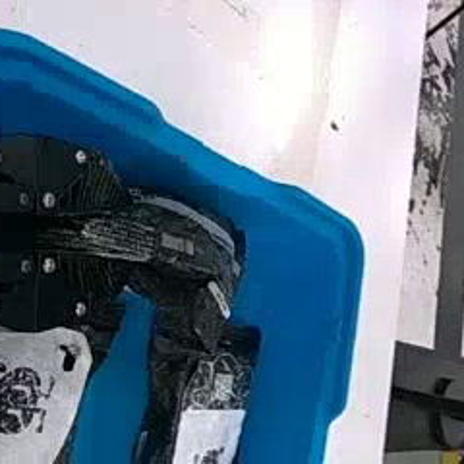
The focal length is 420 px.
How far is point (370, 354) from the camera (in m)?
0.401
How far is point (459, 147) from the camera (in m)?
2.360
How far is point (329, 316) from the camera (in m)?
0.265
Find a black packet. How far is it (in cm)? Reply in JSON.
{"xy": [198, 379], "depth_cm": 22.6}
